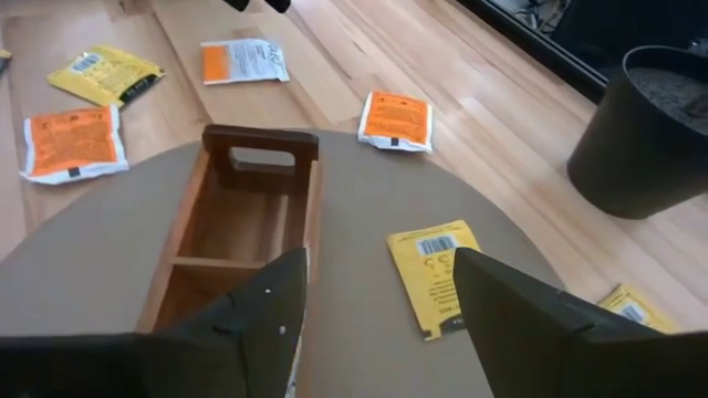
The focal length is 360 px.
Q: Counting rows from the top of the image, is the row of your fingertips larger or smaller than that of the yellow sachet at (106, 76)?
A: The row number is larger for the fingertips.
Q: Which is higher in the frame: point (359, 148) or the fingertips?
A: Point (359, 148) is higher in the frame.
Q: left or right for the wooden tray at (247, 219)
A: I'm going with left.
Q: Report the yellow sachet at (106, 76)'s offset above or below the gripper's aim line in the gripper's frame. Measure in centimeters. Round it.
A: Go 5 centimeters up.
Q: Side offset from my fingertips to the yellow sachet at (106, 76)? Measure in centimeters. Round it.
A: From here, 23 centimeters to the left.
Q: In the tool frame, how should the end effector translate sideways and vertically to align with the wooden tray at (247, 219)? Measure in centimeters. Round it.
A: Move 8 centimeters to the left and 4 centimeters down.
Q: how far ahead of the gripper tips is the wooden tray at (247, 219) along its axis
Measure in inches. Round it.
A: The wooden tray at (247, 219) is 5 inches ahead.
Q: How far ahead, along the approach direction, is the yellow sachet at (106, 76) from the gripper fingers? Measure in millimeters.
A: Around 239 millimeters forward.
